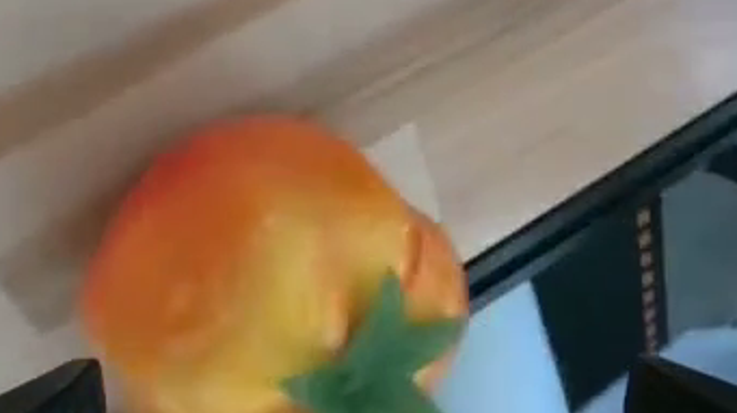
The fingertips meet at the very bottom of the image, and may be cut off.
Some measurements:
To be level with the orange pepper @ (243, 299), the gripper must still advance 0.6 inches.
